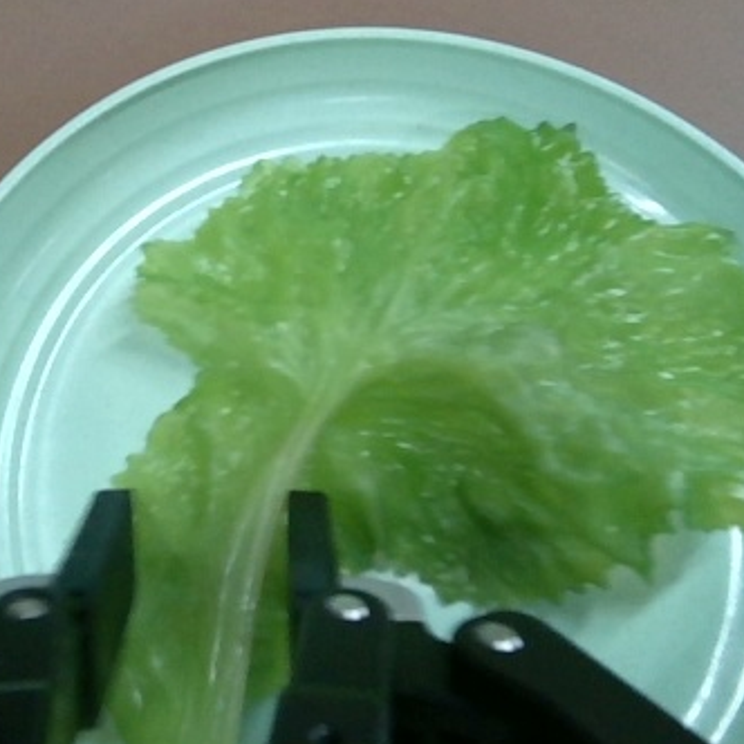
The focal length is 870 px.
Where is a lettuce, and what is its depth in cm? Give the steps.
Location: (478, 352)
Endpoints: (139, 508), (733, 246)
Size in pixels = √((733 - 139)² + (508 - 246)²) = 649 px
Physical size ≈ 12.9 cm
Distance = focal length · physical size / size in pixels = 870 · 12.9 / 649 = 17.3 cm
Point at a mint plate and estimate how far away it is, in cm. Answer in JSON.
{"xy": [75, 294], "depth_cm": 19.3}
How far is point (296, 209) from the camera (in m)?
0.20
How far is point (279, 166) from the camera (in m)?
0.21
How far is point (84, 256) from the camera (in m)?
0.20
